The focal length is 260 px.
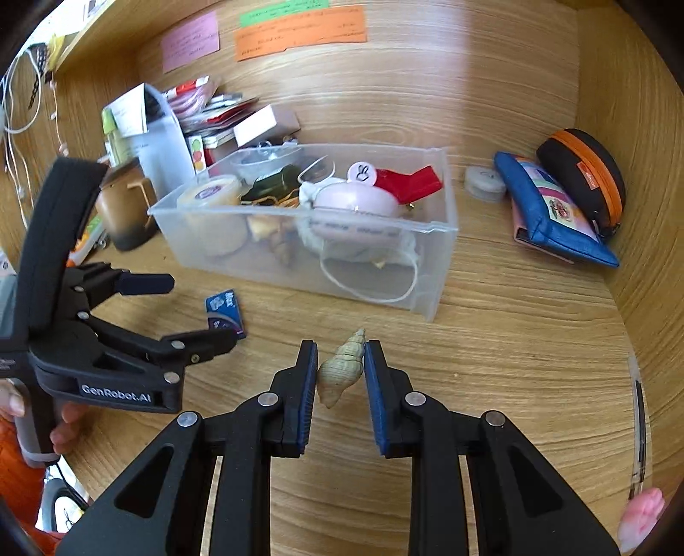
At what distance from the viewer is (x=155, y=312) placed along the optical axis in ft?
0.666

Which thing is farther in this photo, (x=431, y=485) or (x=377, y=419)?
(x=377, y=419)

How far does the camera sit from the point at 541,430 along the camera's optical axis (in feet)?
0.353

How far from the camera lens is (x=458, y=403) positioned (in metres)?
0.134

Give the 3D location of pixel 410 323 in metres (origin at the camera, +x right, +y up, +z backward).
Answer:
(0.051, -0.028, -0.180)

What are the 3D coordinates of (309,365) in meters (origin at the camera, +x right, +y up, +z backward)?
(-0.011, -0.031, -0.097)

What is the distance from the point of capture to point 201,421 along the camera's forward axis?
64mm

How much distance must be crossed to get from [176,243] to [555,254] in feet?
1.254

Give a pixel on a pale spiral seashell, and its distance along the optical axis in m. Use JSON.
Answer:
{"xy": [341, 371], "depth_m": 0.111}

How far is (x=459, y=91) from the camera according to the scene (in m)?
0.261

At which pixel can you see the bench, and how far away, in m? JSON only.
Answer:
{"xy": [513, 364], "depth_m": 0.145}

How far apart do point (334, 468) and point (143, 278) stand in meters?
0.198

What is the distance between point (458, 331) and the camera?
6.74 inches

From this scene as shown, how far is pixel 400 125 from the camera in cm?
32.4

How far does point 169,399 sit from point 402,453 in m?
0.096

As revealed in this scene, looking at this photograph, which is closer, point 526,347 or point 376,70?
point 526,347

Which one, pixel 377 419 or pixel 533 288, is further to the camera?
pixel 533 288

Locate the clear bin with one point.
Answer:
(432, 274)

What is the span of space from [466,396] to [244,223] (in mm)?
183

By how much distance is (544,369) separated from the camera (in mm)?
137
